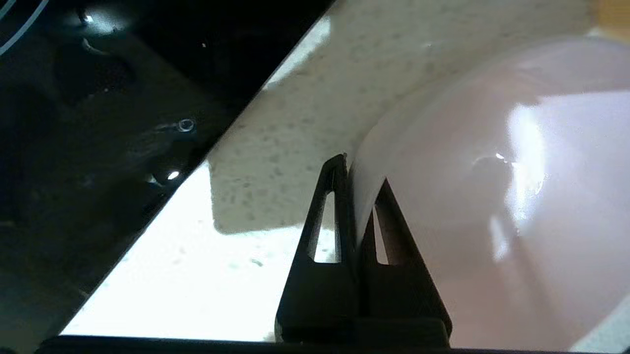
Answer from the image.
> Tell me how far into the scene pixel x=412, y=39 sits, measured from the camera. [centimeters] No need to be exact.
12
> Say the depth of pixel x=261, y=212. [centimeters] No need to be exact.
13
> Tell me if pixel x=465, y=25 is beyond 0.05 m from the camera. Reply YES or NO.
YES.
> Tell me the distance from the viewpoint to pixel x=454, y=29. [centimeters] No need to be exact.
12
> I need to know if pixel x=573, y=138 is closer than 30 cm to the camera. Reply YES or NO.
YES.
